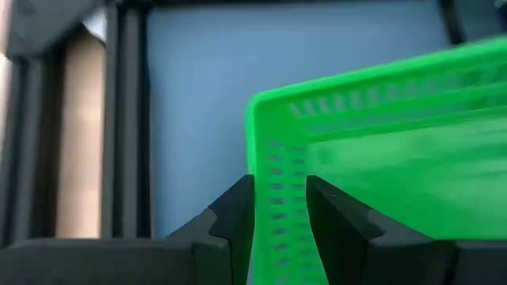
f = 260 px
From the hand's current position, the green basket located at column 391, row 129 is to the right.
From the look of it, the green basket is 13.7 cm from the camera.
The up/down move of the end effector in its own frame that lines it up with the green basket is 1.6 cm up.
